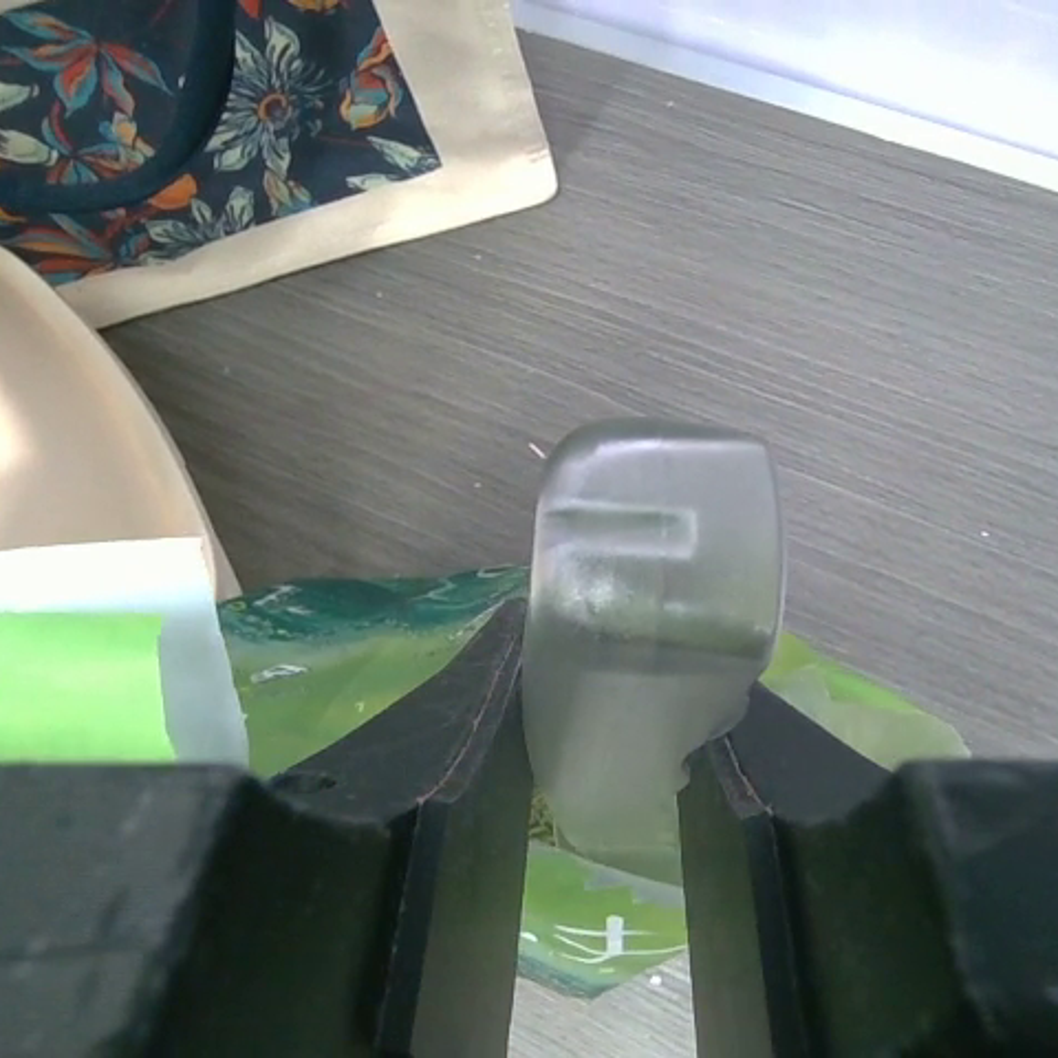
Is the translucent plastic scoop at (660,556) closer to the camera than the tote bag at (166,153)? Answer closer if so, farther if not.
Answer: closer
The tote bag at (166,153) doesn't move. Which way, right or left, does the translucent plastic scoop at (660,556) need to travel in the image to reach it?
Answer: left
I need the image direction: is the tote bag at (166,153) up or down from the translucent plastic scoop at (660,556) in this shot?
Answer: up
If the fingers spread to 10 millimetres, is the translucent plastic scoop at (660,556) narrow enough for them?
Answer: no
